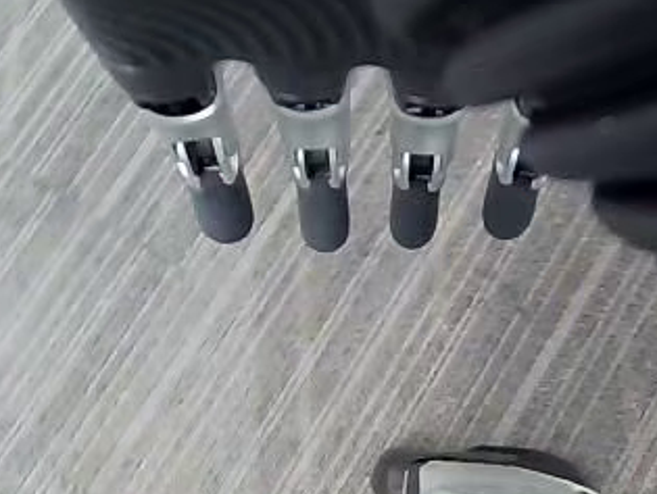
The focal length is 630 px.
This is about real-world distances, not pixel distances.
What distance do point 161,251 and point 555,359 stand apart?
37.0 cm

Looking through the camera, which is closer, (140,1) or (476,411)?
(140,1)

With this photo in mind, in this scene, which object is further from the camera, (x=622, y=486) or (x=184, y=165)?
(x=622, y=486)

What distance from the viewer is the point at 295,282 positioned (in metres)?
0.586

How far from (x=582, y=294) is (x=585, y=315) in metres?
0.019

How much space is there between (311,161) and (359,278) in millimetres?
412

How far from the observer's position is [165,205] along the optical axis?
622 millimetres

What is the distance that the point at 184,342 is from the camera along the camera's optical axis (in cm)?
59.1

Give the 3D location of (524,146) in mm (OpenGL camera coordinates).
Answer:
(25, 13, -79)

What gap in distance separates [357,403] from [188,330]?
0.541 feet

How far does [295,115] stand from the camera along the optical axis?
0.140m

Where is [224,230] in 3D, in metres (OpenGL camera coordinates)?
(-0.028, 0.005, -0.186)

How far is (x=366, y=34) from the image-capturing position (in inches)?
3.25

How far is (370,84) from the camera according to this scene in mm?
613

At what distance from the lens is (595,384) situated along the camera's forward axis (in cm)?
51.9

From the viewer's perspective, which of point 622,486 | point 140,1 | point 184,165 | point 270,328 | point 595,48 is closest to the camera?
point 595,48

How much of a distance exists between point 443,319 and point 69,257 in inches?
13.64

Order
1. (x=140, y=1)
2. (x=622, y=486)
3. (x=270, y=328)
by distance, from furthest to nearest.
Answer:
(x=270, y=328) → (x=622, y=486) → (x=140, y=1)

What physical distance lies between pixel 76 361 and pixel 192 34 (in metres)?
0.568

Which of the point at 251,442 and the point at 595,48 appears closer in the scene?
the point at 595,48

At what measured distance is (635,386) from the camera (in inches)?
20.11

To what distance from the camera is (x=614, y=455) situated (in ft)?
1.643

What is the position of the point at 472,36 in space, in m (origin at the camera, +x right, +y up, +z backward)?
(0.016, 0.024, -0.070)
